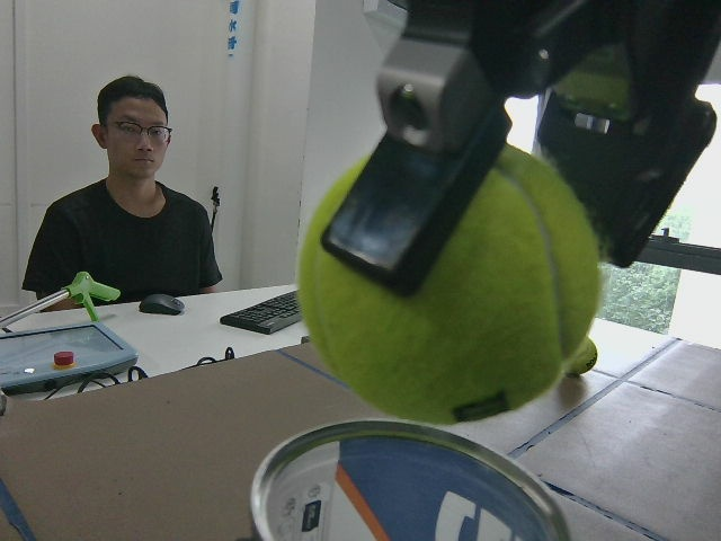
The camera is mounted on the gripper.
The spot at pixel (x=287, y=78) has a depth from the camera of 247 cm.
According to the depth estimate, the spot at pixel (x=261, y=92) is 258 cm from the camera.
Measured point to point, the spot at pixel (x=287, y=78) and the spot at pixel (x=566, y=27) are 255 cm apart.
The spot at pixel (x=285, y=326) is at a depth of 130 cm.
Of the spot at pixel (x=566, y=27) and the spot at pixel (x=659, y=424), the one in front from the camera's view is the spot at pixel (x=566, y=27).
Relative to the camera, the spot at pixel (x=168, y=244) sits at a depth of 150 cm.
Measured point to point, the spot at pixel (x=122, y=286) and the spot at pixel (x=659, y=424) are 128 cm apart.
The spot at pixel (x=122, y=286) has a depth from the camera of 142 cm.
